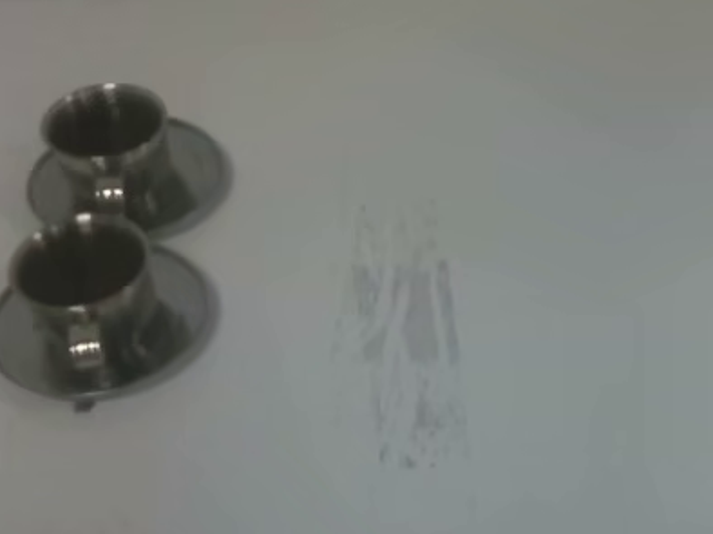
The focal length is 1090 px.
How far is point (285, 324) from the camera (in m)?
0.493
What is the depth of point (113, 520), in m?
0.423
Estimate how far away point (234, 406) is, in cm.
46.1
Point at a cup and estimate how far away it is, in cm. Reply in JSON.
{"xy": [84, 279], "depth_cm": 46.5}
